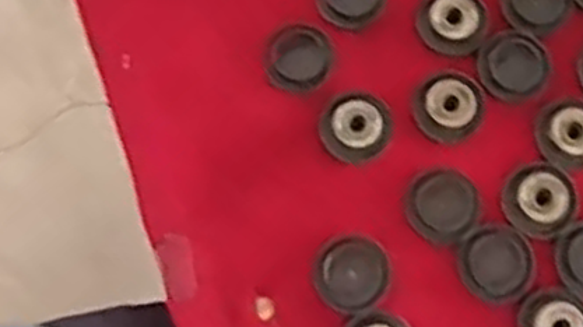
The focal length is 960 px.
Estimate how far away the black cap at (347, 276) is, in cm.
41.2
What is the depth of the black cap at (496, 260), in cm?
41.2
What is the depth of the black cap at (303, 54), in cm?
43.6
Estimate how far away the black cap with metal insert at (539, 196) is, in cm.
41.9
